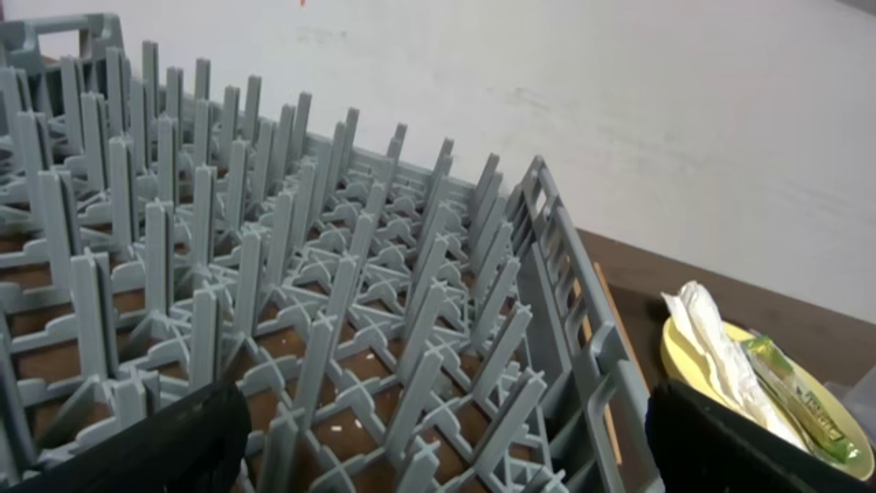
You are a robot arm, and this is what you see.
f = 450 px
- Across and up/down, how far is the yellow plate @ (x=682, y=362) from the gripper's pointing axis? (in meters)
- 0.230 meters right, then 0.212 meters down
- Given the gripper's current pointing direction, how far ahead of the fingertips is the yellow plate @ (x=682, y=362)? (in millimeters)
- about 261 millimeters
